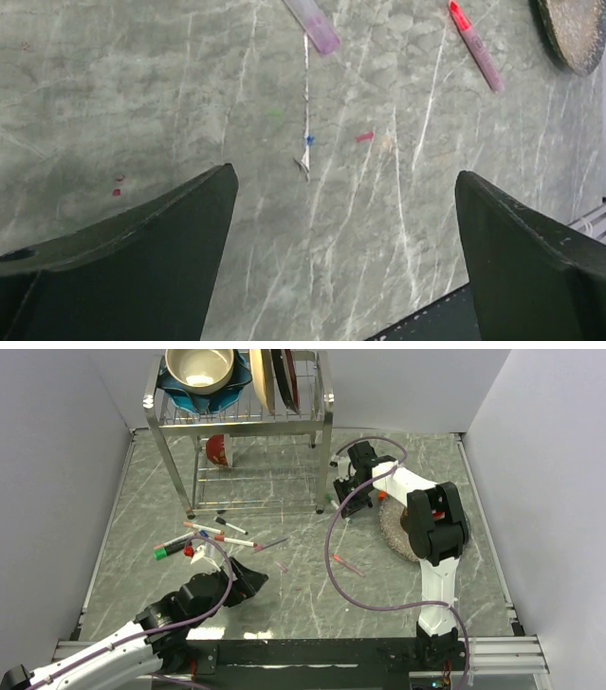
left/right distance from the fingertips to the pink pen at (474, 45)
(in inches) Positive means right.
3.8
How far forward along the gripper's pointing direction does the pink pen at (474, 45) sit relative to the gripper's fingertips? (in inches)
8.0
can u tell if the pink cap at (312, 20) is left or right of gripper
left
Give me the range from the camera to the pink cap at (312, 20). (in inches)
9.3
